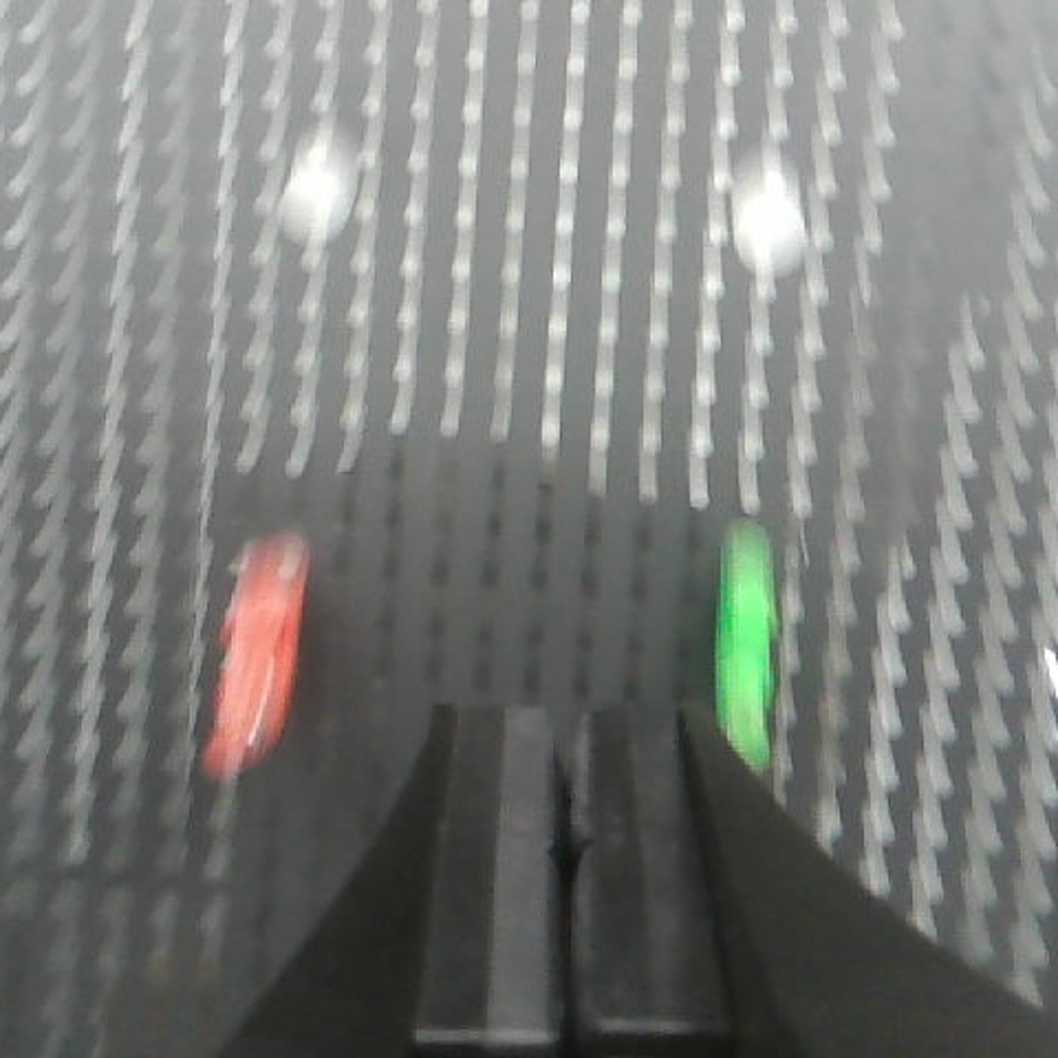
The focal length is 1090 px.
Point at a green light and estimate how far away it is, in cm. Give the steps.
Position in the image: (746, 677)
Opposite edges: (716, 644), (771, 646)
Size in the image = √((771 − 716)² + (646 − 644)²) = 55 px
Physical size ≈ 1.7 cm
Depth = focal length × physical size / size in the image = 1090 × 1.7 / 55 = 33.7 cm
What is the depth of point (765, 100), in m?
0.35
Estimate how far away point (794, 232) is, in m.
0.35
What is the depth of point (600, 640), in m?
0.36
